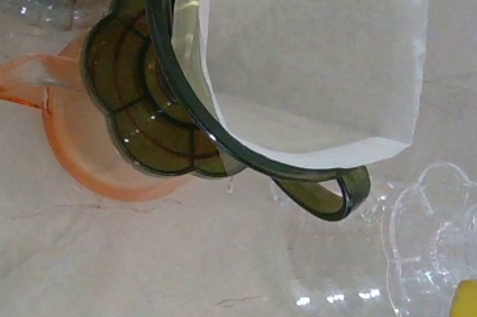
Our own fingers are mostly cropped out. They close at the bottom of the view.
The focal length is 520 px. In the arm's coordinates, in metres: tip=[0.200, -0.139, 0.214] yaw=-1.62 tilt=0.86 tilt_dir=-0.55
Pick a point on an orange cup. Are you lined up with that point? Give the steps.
Orange cup: pixel (72, 145)
Spot straight below the gripper: (2, 277)
Error right in the image ≈ 0.030 m
Error up in the image ≈ 0.070 m
Image right, in the arm's axes = (cos(yaw), sin(yaw)) = (cos(-1.62), sin(-1.62)) = (-0.049, -0.999)
Image up, in the arm's axes = (-sin(yaw), cos(yaw)) = (0.999, -0.049)
Move = error right · image right + error up · image up = 0.030 · (-0.049, -0.999) + 0.070 · (0.999, -0.049) = (0.068, -0.033) m
Target = tip + move = (0.200, -0.139) + (0.068, -0.033) = (0.268, -0.172) m
Distance to move = √(0.068² + (-0.033)²) = 0.076 m
Lined up (within 0.02 m)? 0.076 ≥ 0.02, so no
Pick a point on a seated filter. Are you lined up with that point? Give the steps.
Seated filter: pixel (314, 11)
Spot straight below the gripper: (2, 277)
Error right in the image ≈ 0.080 m
Error up in the image ≈ 0.101 m
Image right, in the arm's axes = (cos(yaw), sin(yaw)) = (cos(-1.62), sin(-1.62)) = (-0.049, -0.999)
Image up, in the arm's axes = (-sin(yaw), cos(yaw)) = (0.999, -0.049)
Move = error right · image right + error up · image up = 0.080 · (-0.049, -0.999) + 0.101 · (0.999, -0.049) = (0.097, -0.085) m
Target = tip + move = (0.200, -0.139) + (0.097, -0.085) = (0.297, -0.224) m
Distance to move = √(0.097² + (-0.085)²) = 0.129 m
Lined up (within 0.02 m)? 0.129 ≥ 0.02, so no
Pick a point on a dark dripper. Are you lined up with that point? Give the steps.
Dark dripper: pixel (137, 80)
Spot straight below the gripper: (2, 277)
Error right in the image ≈ 0.032 m
Error up in the image ≈ 0.082 m
Image right, in the arm's axes = (cos(yaw), sin(yaw)) = (cos(-1.62), sin(-1.62)) = (-0.049, -0.999)
Image up, in the arm's axes = (-sin(yaw), cos(yaw)) = (0.999, -0.049)
Move = error right · image right + error up · image up = 0.032 · (-0.049, -0.999) + 0.082 · (0.999, -0.049) = (0.080, -0.036) m
Target = tip + move = (0.200, -0.139) + (0.080, -0.036) = (0.280, -0.175) m
Distance to move = √(0.080² + (-0.036)²) = 0.088 m
Lined up (within 0.02 m)? 0.088 ≥ 0.02, so no
